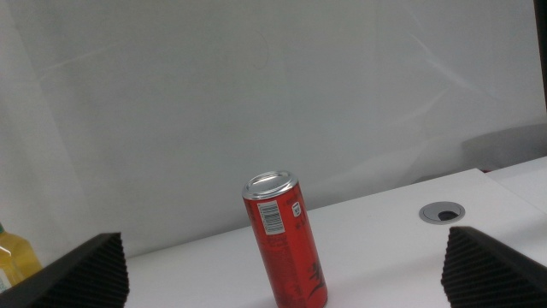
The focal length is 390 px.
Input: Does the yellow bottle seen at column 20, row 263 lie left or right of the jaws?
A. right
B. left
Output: B. left
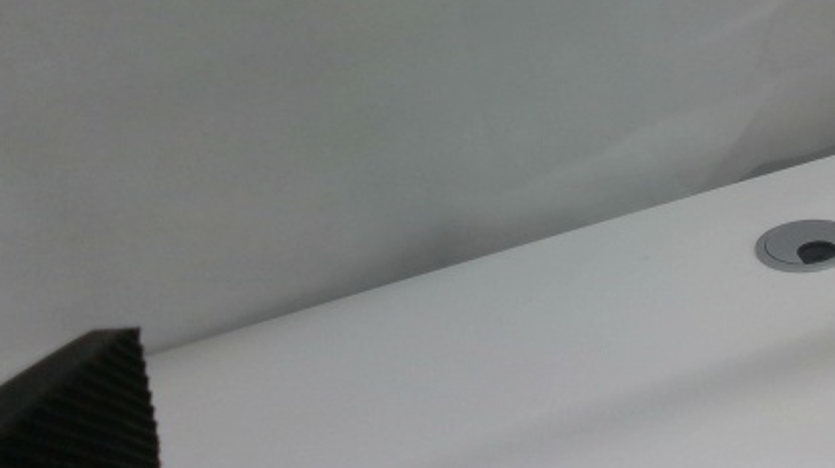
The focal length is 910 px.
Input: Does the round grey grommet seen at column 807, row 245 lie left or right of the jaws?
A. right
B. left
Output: A. right
